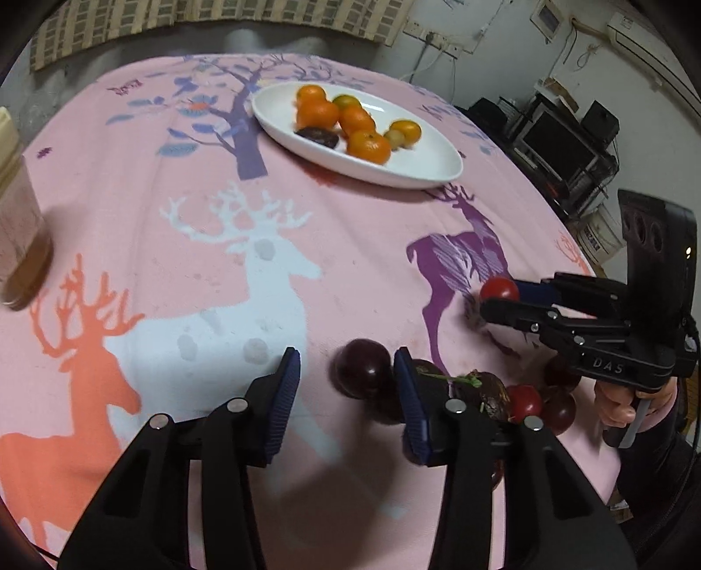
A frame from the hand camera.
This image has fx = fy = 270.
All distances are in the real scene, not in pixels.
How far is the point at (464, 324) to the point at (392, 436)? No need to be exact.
Approximately 10 cm

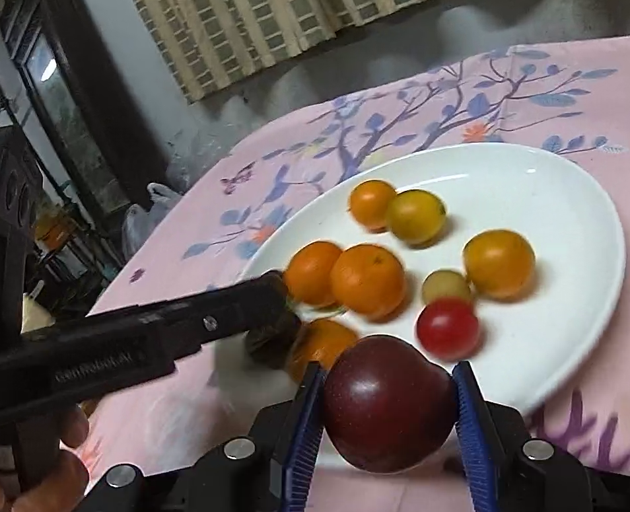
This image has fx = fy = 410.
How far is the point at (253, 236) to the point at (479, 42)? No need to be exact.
Approximately 78 cm

